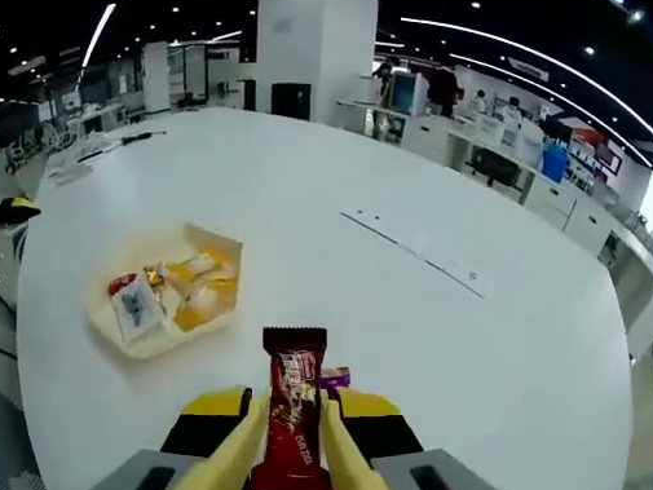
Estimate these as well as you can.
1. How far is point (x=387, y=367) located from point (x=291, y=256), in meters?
0.202 meters
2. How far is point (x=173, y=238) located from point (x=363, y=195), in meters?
0.388 meters
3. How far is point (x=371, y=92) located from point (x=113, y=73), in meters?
5.881 meters
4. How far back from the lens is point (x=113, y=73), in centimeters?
382.5 centimeters
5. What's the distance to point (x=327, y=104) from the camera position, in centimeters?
276.5 centimeters
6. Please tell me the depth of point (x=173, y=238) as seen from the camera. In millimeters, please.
359 millimeters
